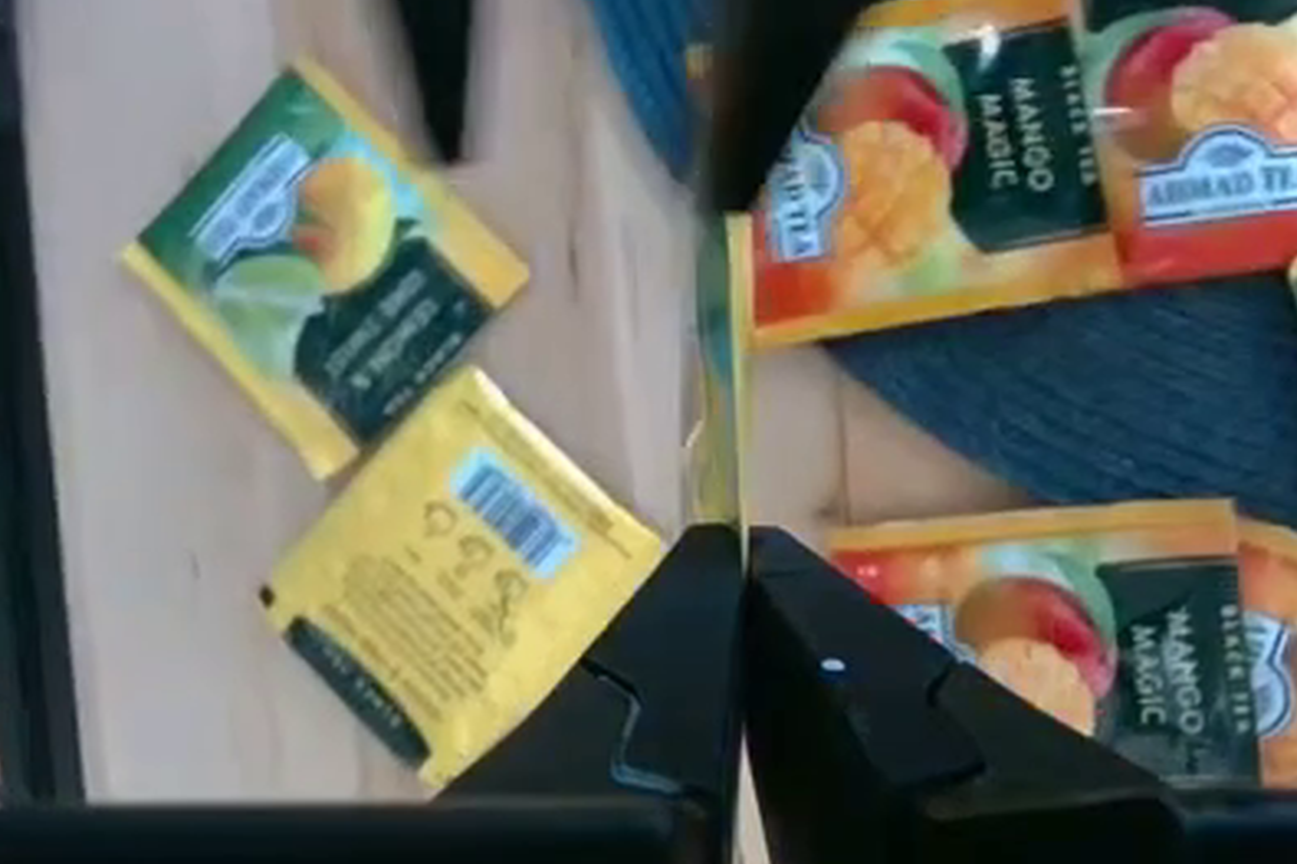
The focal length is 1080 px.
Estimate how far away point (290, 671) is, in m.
0.236
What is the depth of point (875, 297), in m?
0.210
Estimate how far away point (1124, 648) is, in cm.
20.1
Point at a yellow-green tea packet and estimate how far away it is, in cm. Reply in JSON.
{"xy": [320, 261], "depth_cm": 23.2}
